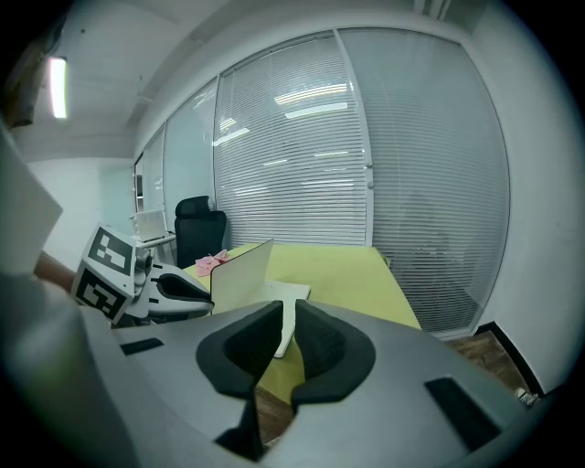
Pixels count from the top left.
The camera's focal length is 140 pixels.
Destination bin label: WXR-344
<question>Taking depth into account, what's the distance between the spot at pixel (335, 173) and the notebook near (287, 293)?</question>
<answer>About 62.3cm, straight-line.</answer>
<question>What's the distance from my viewpoint to the notebook near (287, 293)?</question>
<answer>It's roughly 32.4cm from the lens.</answer>
<question>What distance separates the raised cover near (240, 273) from the camera?</question>
<answer>Estimated at 26.0cm.</answer>
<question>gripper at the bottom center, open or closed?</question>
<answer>slightly open</answer>
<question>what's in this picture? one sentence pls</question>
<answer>A fisheye view from a gripper over a yellow-green table in an office, with a pale hinged object standing open and a second marker-tagged gripper at left.</answer>
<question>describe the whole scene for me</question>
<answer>A wrist or gripper camera looks across a yellow-green table with an open white laptop-like object and a pink crumpled item on it. Another gripper with black-and-white square markers comes in from the left. Behind the table are a black office chair and glass partitions with blinds.</answer>
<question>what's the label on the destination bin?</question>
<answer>WXR-344</answer>
